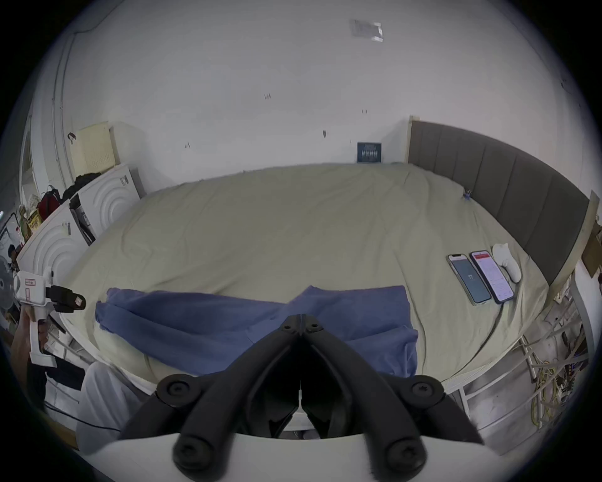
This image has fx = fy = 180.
[request] Pixel (x=205, y=173) and pixel (x=302, y=184): which is further from the camera? Format: JSON
[reply] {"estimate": "pixel (x=205, y=173)"}
[request] Which one is closer up, pixel (x=269, y=225) or pixel (x=338, y=252)? Format: JSON
[reply] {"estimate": "pixel (x=338, y=252)"}
[request] I'd like to know how much farther pixel (x=250, y=99) is than pixel (x=208, y=202) from where the camera is. In inches, please. Format: JSON
[reply] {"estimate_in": 7.2}
[request] What depth would a depth sensor at the camera report for pixel (x=373, y=146)? In inches, please. Format: JSON
[reply] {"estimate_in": 41.3}
[request] Straight-line distance, pixel (x=373, y=146) to pixel (x=338, y=252)? In inches, please. Format: JSON
[reply] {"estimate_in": 40.7}
